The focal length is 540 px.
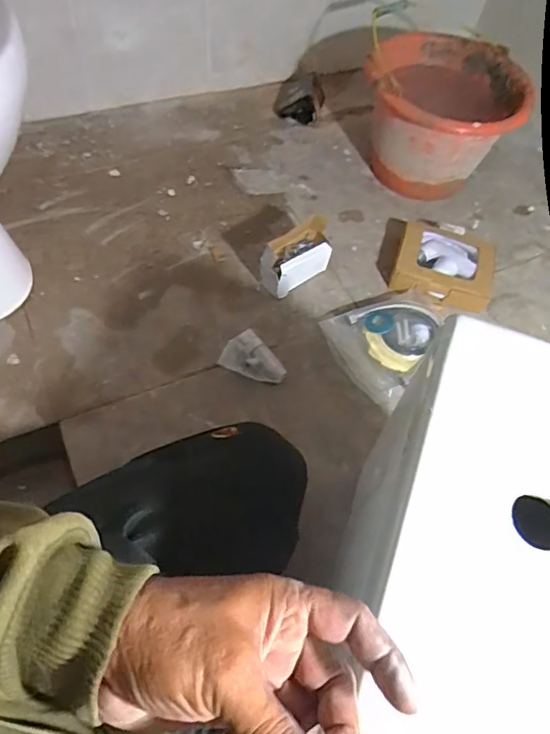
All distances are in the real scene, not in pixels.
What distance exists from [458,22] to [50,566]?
149.8 centimetres

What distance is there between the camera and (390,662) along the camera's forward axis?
0.859 feet

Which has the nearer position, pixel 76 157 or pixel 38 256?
pixel 38 256

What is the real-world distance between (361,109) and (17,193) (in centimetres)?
72.1

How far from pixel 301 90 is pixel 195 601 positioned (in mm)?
1112

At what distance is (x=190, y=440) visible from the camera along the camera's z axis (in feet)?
1.954

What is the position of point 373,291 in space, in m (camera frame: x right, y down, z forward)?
(0.165, -0.125, 0.916)

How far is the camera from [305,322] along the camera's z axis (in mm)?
870

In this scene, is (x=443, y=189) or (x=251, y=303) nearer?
(x=251, y=303)

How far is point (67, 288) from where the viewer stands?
87.2cm

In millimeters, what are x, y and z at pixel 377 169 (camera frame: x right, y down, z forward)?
(198, -383, 1070)

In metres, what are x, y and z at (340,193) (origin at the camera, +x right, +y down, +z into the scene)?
(0.125, -0.330, 1.045)

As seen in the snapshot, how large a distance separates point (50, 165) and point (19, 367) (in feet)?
1.470

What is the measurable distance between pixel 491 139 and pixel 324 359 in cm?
48.2

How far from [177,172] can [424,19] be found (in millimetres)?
730

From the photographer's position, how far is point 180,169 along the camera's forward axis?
41.78 inches

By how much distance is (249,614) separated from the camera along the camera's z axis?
25.5 centimetres

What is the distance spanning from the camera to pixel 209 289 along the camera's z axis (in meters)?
0.899

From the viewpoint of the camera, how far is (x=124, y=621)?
0.781 ft

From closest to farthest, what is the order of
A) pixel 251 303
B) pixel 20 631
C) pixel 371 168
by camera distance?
pixel 20 631 → pixel 251 303 → pixel 371 168

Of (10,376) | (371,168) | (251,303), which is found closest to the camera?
(10,376)

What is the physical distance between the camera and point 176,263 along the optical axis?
0.922 meters

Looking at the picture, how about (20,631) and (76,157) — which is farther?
(76,157)
